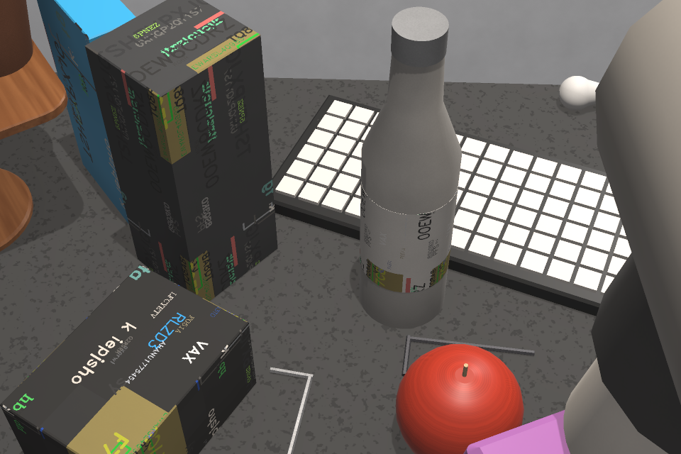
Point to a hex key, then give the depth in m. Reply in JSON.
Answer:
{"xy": [443, 342], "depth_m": 0.653}

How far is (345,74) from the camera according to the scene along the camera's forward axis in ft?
4.244

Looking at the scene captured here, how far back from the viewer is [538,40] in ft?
4.064

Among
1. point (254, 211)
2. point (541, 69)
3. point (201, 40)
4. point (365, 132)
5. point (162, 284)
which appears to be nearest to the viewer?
point (201, 40)

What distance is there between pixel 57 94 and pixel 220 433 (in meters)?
0.245

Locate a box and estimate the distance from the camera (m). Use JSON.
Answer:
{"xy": [189, 141], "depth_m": 0.572}

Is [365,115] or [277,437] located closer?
[277,437]

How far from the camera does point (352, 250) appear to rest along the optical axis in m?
0.712

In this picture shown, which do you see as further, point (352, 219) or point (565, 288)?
point (352, 219)

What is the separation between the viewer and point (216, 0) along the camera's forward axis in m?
1.214

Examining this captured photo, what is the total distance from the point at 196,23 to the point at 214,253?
6.25 inches

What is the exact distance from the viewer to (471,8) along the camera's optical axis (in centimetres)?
120.7

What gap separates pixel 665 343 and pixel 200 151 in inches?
14.96

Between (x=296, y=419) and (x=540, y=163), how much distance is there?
0.926ft

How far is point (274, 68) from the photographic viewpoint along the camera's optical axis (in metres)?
1.291

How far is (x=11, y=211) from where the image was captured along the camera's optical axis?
72.8 centimetres

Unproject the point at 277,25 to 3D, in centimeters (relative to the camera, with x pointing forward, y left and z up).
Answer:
(123.9, 8.1, 25.6)

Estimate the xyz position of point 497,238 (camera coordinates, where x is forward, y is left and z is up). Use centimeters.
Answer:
(69.7, -11.3, -0.8)

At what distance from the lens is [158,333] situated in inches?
22.83
